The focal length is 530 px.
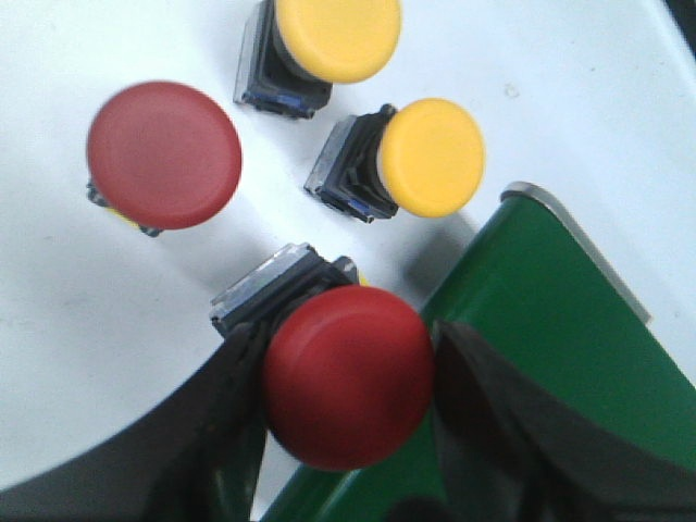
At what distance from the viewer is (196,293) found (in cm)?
21.6

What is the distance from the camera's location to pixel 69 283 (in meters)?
0.20

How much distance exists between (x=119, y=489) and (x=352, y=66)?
12.7cm

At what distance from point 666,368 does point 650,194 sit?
0.13m

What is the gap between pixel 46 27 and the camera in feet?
0.62

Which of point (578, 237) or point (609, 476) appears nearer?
point (609, 476)

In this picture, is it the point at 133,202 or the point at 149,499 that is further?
the point at 133,202

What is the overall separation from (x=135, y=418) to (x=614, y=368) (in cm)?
19.0

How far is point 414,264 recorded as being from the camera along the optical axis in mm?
257

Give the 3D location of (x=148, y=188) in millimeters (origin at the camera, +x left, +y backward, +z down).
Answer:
(51, -137, -12)

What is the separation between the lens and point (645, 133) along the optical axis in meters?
0.31

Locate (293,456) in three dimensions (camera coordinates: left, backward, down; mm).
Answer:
(11, -110, 45)

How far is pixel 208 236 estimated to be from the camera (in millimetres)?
217

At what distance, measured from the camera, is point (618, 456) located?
70 mm

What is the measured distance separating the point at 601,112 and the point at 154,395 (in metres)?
0.27

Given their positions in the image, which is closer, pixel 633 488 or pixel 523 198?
pixel 633 488

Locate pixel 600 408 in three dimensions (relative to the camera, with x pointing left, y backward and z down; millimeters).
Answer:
(-99, -212, 68)

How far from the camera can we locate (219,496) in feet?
0.27

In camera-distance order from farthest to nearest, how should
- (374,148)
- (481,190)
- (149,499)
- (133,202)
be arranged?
1. (481,190)
2. (374,148)
3. (133,202)
4. (149,499)

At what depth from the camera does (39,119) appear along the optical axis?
0.19 m

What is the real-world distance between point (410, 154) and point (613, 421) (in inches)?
5.54

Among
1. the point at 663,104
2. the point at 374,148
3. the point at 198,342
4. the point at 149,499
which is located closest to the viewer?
the point at 149,499

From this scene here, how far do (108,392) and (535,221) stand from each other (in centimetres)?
17.3
